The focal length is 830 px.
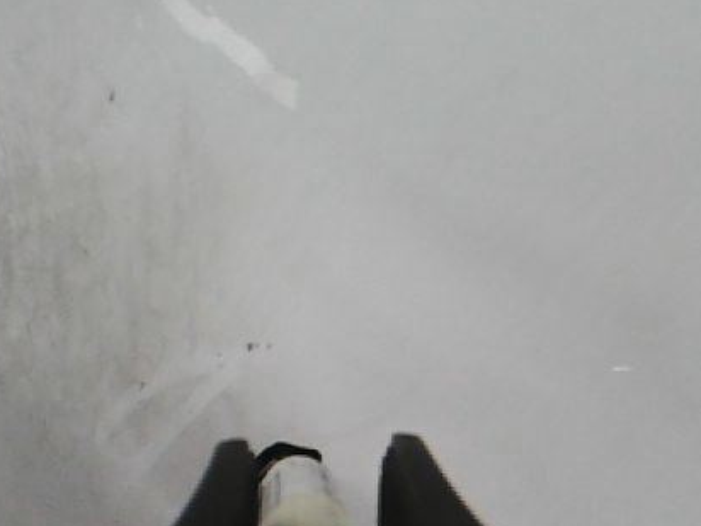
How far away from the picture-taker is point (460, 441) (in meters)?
0.18

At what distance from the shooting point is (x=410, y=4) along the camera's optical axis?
18.4cm

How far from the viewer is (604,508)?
6.52 inches

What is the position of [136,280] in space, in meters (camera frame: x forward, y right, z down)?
(0.206, -0.054, 0.004)

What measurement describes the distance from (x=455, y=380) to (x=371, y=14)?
0.08m

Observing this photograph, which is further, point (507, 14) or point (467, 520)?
point (507, 14)

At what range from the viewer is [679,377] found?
0.532 ft

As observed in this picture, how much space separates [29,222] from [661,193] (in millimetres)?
155

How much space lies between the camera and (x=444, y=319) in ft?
0.59

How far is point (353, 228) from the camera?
18.7 cm

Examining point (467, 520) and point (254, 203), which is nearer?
point (467, 520)

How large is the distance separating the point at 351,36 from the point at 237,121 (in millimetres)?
34

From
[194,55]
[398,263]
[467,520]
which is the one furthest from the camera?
[194,55]

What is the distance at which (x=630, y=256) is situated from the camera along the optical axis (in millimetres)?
166

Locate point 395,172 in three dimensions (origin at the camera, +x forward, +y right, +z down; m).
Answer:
(0.184, 0.010, -0.020)

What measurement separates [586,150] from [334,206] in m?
0.06

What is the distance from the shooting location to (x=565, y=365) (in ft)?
0.56

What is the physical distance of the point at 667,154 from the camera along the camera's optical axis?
16.5cm

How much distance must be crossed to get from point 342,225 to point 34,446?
0.334 feet

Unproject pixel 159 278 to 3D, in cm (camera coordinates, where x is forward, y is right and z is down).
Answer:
(20.4, -4.7, 0.4)

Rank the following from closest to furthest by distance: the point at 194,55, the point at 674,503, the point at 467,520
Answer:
the point at 467,520
the point at 674,503
the point at 194,55

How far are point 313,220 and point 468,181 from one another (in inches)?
1.43

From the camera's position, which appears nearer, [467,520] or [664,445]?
[467,520]
